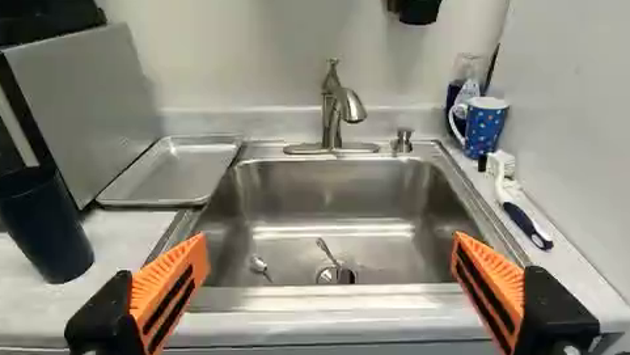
How long is the cup at (x=45, y=228) at its longest point?
(1) 35.9 centimetres (2) 18.5 centimetres (3) 69.4 centimetres
Answer: 2
Which is nearest the camera out of the worktop at (x=148, y=233) and the tray at (x=173, y=174)?
(1) the tray (2) the worktop
Answer: 2
